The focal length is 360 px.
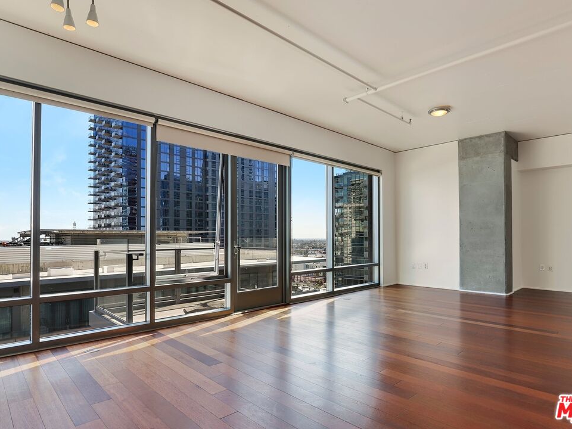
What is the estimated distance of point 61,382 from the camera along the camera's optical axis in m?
2.61

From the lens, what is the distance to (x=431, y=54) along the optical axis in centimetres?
370

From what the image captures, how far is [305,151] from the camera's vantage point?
584 centimetres

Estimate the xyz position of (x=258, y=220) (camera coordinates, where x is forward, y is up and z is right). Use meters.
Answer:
(5.26, -0.08, -0.41)

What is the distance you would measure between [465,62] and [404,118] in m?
1.90

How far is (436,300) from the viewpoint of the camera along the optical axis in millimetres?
5888

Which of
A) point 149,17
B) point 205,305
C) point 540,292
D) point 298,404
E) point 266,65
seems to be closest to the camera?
point 298,404

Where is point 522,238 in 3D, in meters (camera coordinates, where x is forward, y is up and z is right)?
(7.05, -0.47, 4.61)

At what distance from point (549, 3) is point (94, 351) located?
4846mm

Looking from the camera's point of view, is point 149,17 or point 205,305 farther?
point 205,305

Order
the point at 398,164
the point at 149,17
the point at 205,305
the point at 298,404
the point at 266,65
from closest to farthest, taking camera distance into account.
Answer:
the point at 298,404, the point at 149,17, the point at 266,65, the point at 205,305, the point at 398,164

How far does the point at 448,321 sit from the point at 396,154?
4365 mm

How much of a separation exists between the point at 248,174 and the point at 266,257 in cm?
125

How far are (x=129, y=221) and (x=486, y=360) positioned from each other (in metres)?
3.77

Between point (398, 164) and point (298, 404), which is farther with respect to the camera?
point (398, 164)

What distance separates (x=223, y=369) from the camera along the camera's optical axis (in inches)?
114

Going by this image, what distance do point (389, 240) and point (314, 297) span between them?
245cm

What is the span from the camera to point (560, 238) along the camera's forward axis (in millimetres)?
6672

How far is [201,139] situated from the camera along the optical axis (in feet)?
14.6

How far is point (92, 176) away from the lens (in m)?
3.79

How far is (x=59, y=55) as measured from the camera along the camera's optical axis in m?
3.36

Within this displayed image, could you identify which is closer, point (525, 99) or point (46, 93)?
point (46, 93)

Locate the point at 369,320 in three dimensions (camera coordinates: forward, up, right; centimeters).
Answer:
(450, -133, 104)
